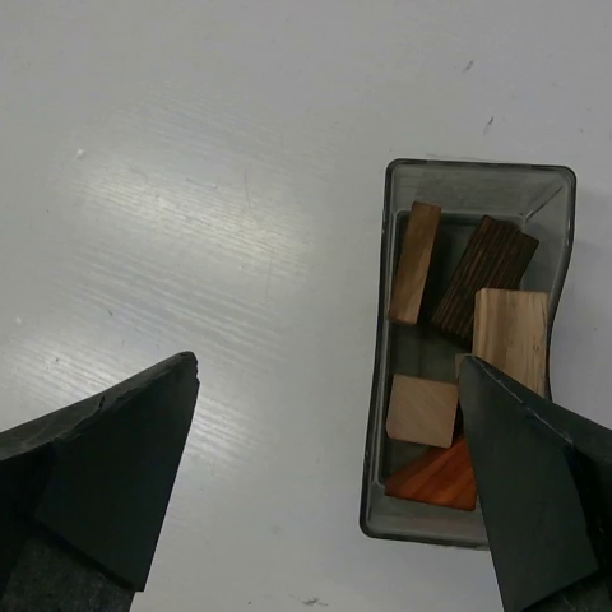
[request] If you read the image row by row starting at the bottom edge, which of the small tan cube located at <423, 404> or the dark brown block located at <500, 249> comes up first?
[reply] The small tan cube
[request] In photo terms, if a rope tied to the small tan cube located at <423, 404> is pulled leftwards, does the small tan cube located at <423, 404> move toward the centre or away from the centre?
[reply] Toward the centre
